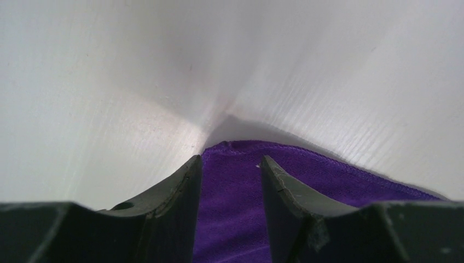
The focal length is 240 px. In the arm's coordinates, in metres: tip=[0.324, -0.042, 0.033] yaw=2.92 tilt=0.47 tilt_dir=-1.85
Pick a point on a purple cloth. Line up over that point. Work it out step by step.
Purple cloth: pixel (231, 238)
Going straight down, the gripper lands at: (230, 147)
Error right in the picture ≈ 0.000 m
Error up in the picture ≈ -0.090 m
Picture right, in the arm's axes = (cos(yaw), sin(yaw)) = (cos(2.92), sin(2.92)) = (-0.976, 0.220)
Picture up, in the arm's axes = (-sin(yaw), cos(yaw)) = (-0.220, -0.976)
Move = error right * picture right + error up * picture up = 0.000 * (-0.976, 0.220) + (-0.090) * (-0.220, -0.976) = (0.020, 0.088) m
New position = tip + move = (0.324, -0.042) + (0.020, 0.088) = (0.344, 0.046) m
Distance to move = sqrt(0.020^2 + 0.088^2) = 0.090 m
Lined up to begin with (within 0.02 m)? 0.090 >= 0.02, so no
